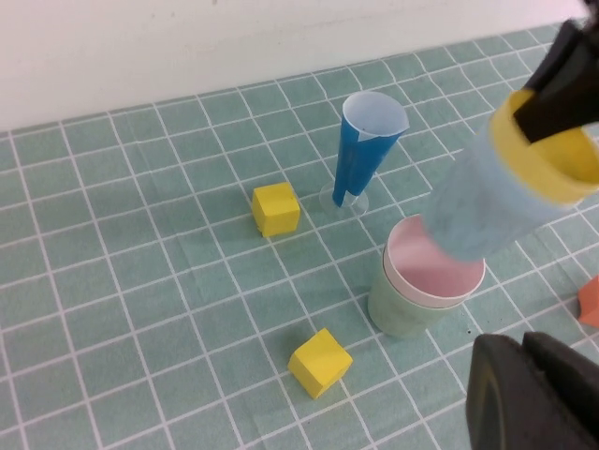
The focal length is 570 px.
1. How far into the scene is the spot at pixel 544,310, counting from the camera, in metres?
0.575m
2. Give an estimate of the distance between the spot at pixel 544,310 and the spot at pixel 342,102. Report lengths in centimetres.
33.5cm
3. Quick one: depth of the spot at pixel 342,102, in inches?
27.9in
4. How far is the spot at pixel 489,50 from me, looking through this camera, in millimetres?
819mm
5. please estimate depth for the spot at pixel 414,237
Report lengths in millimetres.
482mm
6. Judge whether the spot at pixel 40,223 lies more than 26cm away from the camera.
yep
